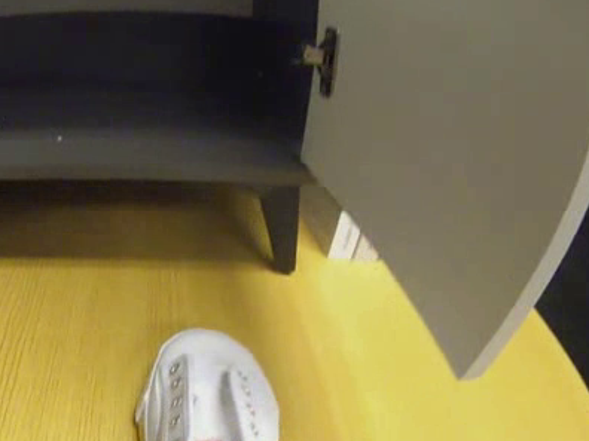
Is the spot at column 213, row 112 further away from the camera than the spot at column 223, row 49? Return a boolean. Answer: false
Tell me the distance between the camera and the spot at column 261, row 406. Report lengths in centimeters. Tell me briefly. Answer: Approximately 27.0 centimetres.
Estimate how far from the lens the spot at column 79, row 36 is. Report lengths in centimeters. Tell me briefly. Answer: 56.4 centimetres.
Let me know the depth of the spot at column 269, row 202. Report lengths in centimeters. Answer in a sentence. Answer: I'd estimate 46.0 centimetres.
